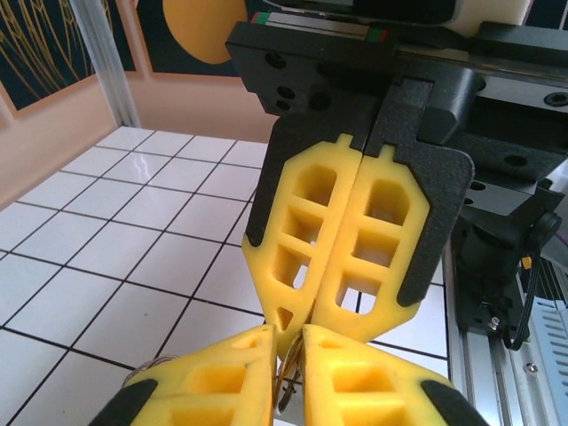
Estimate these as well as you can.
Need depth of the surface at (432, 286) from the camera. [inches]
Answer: 17.2
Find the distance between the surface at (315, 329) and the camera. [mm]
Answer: 86
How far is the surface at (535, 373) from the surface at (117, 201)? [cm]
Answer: 61.5
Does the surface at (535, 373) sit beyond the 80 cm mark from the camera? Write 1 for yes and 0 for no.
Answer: 0
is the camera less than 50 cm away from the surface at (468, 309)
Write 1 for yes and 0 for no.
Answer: 1
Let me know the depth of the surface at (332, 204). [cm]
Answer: 9.3
